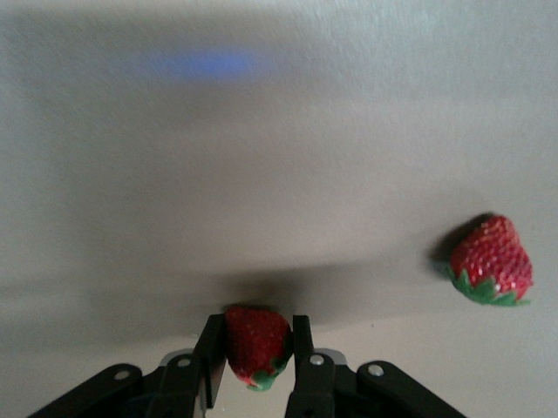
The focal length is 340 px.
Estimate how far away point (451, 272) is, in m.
0.15
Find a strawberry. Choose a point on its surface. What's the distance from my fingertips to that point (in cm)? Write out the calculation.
Where the fingertips would meet: pixel (259, 333), depth ≈ 16.4 cm
Strawberry: pixel (258, 333), depth ≈ 14.5 cm
Ahead = object depth − fingertip depth = 14.5 − 16.4 = -1.9 cm
Right of the fingertips ≈ 0.1 cm
Down from the fingertips ≈ -0.7 cm
Distance = √(ahead² + right² + down²) = √((-1.9)² + 0.1² + (-0.7)²) = 2.0 cm
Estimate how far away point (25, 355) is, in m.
0.16
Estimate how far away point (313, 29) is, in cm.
10.7
